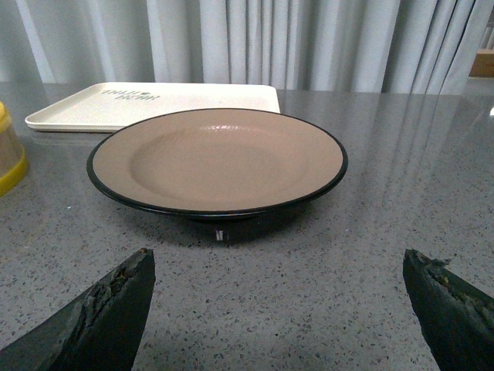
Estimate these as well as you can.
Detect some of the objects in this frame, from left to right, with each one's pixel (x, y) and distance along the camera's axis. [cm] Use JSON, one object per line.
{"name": "yellow cylindrical container", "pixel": [13, 161], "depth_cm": 31.0}
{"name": "white tray", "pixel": [103, 107], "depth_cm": 54.5}
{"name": "brown plate", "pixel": [221, 163], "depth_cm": 31.8}
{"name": "white curtain", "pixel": [419, 46], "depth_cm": 60.2}

